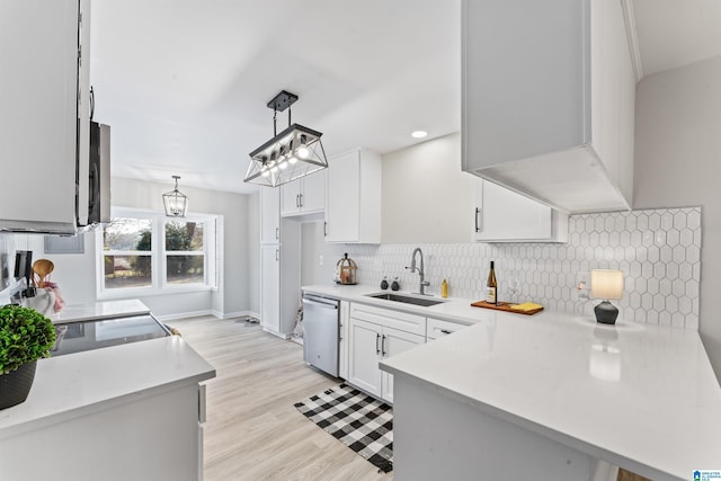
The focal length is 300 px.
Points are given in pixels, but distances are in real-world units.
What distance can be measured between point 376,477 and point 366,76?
7.96 ft

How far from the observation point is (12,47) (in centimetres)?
80

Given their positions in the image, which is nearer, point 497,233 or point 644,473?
point 644,473

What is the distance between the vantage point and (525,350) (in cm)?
129

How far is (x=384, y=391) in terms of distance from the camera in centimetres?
254

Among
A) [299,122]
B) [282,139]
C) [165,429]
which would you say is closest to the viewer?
[165,429]

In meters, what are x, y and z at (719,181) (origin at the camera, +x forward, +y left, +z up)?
(1.62, -1.91, 0.31)

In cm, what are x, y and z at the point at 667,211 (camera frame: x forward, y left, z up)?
(175, -177, 17)

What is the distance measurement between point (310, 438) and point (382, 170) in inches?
103

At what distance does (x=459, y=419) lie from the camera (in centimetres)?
101

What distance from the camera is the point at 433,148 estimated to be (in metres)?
2.98

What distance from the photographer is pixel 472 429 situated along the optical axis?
976 millimetres

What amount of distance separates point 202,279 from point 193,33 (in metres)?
5.35

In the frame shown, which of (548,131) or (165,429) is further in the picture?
(165,429)

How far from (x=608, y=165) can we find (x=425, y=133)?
1.98m

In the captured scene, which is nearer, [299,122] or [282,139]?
[282,139]

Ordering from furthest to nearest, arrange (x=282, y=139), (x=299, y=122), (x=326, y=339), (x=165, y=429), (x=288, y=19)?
(x=326, y=339)
(x=299, y=122)
(x=282, y=139)
(x=288, y=19)
(x=165, y=429)

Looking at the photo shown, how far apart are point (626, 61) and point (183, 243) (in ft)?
20.9

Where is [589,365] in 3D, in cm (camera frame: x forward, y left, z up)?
(113, -85, -47)

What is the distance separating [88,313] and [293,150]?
1.84 metres

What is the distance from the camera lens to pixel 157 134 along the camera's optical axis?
9.49 ft

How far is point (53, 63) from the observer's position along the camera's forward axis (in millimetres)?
843

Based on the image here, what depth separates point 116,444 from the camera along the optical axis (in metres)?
1.00
